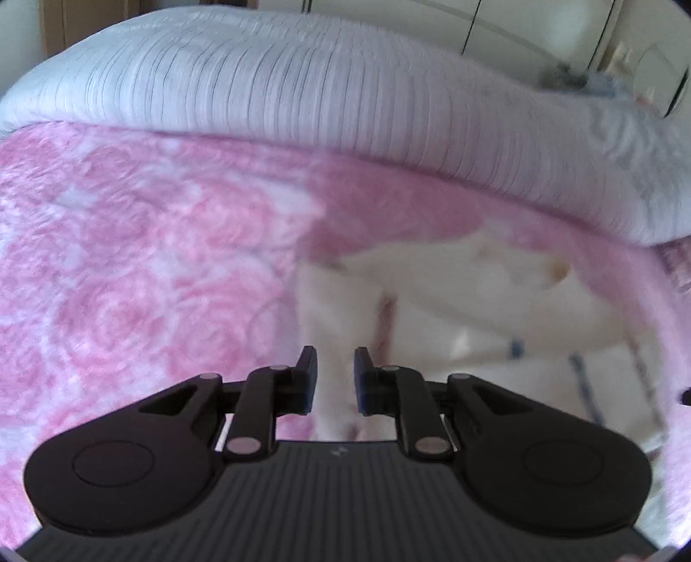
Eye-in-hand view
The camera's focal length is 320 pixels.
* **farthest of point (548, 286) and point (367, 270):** Point (548, 286).
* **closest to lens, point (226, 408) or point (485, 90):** Point (226, 408).
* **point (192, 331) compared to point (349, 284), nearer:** Point (192, 331).
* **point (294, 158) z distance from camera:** 38 centimeters.
